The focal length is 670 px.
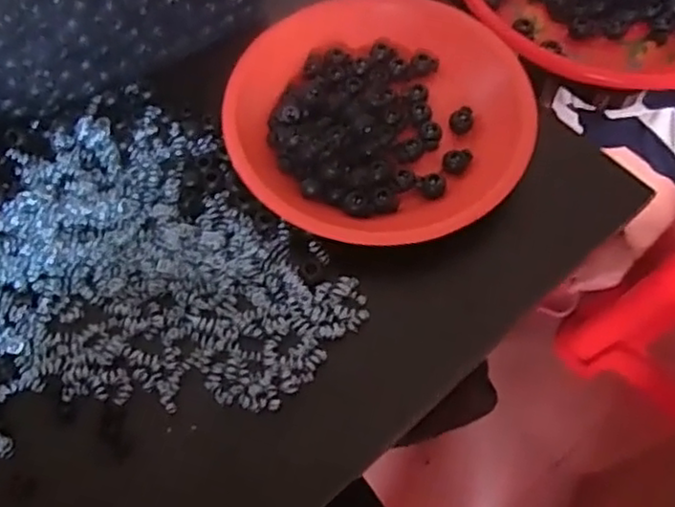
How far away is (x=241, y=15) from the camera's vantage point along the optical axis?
1.620 feet

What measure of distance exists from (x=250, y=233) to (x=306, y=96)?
0.324 feet

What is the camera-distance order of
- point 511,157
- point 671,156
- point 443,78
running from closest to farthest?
point 511,157 < point 443,78 < point 671,156

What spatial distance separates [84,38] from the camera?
42.4 cm

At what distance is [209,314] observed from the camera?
39.4 cm

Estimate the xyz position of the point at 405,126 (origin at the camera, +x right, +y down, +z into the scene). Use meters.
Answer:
(0.044, -0.085, 0.451)

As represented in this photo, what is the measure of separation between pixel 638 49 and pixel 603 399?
73.2 centimetres

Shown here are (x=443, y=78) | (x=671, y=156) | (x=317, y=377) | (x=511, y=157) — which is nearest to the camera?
(x=317, y=377)

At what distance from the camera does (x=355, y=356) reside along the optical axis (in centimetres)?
38.5

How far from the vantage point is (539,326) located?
1.061 m

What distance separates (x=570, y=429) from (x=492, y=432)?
12.9 centimetres

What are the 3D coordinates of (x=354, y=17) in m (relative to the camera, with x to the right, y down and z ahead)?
(0.010, -0.166, 0.469)

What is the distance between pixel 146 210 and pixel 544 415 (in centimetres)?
83.4

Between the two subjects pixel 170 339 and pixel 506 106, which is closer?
pixel 170 339

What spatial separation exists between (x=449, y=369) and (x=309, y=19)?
0.848 feet

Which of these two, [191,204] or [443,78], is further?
[443,78]

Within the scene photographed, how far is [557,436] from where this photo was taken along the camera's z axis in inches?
42.52

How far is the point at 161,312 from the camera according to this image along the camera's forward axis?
393 mm

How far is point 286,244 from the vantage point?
0.411 m

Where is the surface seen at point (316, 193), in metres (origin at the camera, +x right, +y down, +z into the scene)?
(-0.014, -0.038, 0.420)

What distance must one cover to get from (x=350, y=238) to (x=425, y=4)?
0.177 m

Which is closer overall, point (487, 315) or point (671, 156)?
point (487, 315)

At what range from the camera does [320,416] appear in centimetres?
36.8
